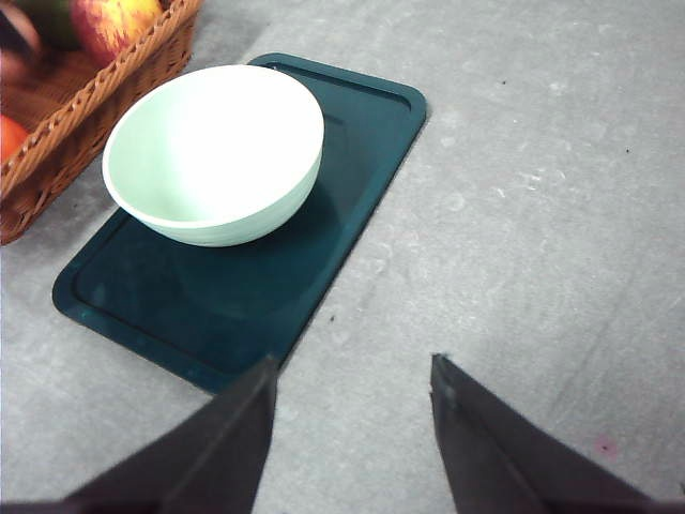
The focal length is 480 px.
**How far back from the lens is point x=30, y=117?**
0.396 m

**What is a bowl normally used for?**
A bowl is normally used for holding or serving food.

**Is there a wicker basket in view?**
Yes, part of a wicker basket is in view.

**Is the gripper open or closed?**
The gripper is open.

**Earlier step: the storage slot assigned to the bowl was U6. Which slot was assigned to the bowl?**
The bowl was assigned to slot U6.

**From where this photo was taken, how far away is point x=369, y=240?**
0.321 m

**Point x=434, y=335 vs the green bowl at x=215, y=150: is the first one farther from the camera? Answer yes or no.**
No

